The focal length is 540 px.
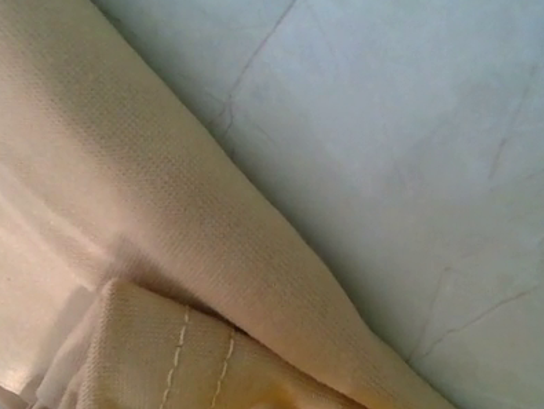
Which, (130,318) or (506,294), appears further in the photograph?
(130,318)

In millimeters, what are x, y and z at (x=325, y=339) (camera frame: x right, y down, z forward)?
(8, 19, 76)

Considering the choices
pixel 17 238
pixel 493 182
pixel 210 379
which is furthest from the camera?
pixel 17 238

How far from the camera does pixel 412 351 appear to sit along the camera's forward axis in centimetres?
7.6

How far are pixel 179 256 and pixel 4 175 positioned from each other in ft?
0.126

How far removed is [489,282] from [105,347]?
0.198 ft

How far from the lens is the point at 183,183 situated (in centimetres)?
7.7

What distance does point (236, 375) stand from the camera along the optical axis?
8.4 cm

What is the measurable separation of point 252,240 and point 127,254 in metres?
0.027

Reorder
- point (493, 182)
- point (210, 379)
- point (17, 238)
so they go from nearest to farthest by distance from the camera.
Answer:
point (493, 182)
point (210, 379)
point (17, 238)

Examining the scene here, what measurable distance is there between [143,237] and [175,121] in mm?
19

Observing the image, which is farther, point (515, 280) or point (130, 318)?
point (130, 318)

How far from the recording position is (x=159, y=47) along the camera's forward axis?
0.074 metres

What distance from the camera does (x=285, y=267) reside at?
0.244 ft

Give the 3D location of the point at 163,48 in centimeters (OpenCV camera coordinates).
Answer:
(-1.4, -2.0, 7.4)

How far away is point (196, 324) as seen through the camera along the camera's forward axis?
8.5 cm

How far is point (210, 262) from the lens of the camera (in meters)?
0.077

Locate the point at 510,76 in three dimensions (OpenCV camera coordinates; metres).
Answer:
(0.024, -0.013, 0.054)

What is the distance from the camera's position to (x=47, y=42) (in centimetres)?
7.7

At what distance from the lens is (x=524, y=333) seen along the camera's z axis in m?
0.066

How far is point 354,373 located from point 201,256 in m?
0.028

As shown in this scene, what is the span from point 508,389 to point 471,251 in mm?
23
